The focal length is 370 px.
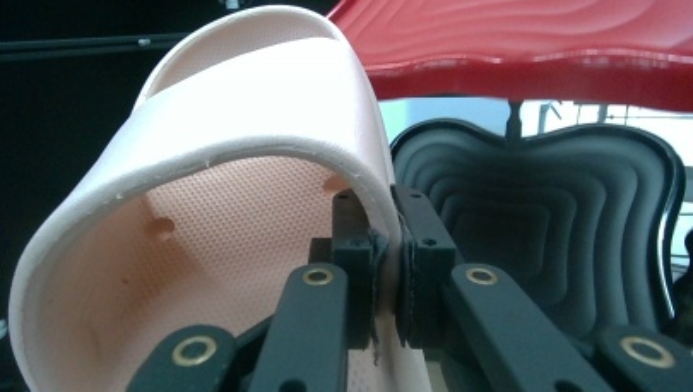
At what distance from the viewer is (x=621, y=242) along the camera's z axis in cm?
31.3

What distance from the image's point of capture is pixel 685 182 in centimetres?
32.7

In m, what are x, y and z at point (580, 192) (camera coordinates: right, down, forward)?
(0.217, -0.003, 0.343)

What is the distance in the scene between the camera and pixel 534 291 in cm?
32.1

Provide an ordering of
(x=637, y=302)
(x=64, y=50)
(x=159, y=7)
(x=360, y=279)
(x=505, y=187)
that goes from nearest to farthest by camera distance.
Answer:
1. (x=360, y=279)
2. (x=637, y=302)
3. (x=505, y=187)
4. (x=64, y=50)
5. (x=159, y=7)

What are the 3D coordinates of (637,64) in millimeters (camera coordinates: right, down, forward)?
(120, -54, 152)

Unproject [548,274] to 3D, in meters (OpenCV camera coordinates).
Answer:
(0.176, 0.069, 0.323)

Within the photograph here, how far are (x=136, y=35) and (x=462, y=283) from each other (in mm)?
1197

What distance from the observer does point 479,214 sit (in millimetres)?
371

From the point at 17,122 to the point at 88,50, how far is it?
0.230 metres

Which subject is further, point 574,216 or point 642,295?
point 574,216

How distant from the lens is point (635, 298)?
11.43 inches

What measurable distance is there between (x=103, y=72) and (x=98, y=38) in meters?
0.081

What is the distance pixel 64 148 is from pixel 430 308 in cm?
110.0

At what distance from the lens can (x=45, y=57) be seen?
83.2 centimetres

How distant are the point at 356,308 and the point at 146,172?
53 mm

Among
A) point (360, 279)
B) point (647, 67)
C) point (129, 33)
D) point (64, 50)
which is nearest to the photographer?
point (360, 279)

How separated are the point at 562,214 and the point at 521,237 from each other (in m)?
0.042

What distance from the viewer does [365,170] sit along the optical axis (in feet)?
0.267

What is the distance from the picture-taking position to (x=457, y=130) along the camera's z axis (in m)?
0.424

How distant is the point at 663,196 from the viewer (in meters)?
0.321

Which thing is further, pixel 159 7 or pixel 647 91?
pixel 159 7

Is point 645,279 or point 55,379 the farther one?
point 645,279
